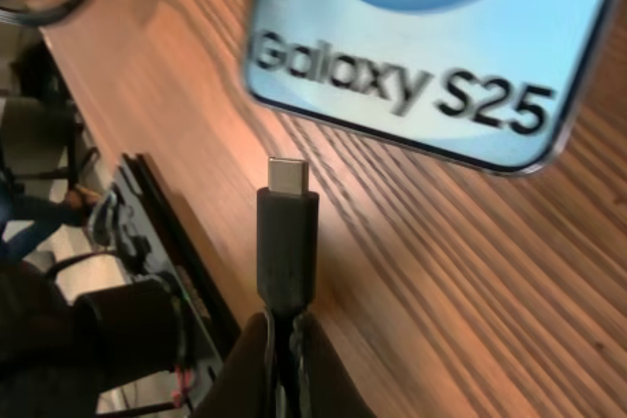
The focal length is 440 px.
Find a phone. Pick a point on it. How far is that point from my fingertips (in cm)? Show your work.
Where the fingertips would meet: at (284, 333), depth ≈ 9.5 cm
Phone: at (428, 26), depth ≈ 7.8 cm
Ahead = object depth - fingertip depth = 7.8 - 9.5 = -1.7 cm
Right of the fingertips ≈ 2.5 cm
Down from the fingertips ≈ -6.0 cm
Straight-line distance = √(ahead² + right² + down²) = √((-1.7)² + 2.5² + (-6.0)²) = 6.7 cm
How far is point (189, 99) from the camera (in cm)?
32.6
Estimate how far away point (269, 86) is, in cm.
9.7
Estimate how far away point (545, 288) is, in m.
0.165
